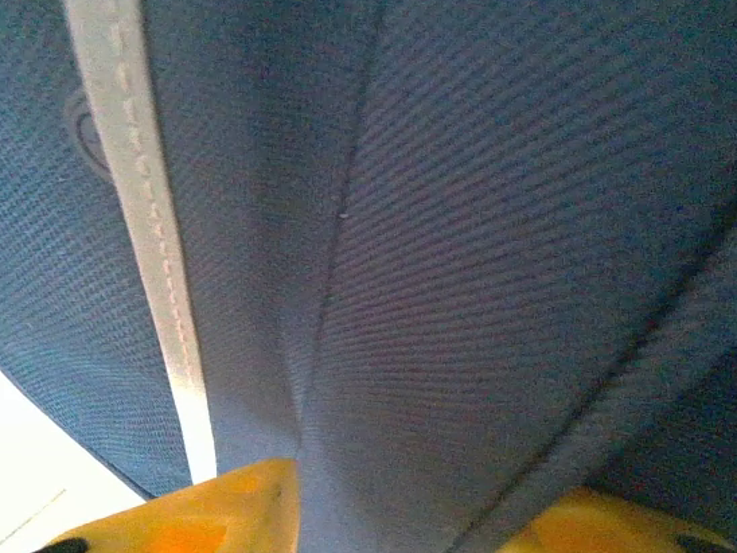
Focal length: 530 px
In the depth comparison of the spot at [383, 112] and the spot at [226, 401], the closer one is the spot at [383, 112].
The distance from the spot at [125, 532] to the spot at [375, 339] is 1.6 in.
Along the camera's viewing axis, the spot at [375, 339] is 2.8 in out.
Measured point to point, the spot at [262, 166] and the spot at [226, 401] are 2.0 in apart.
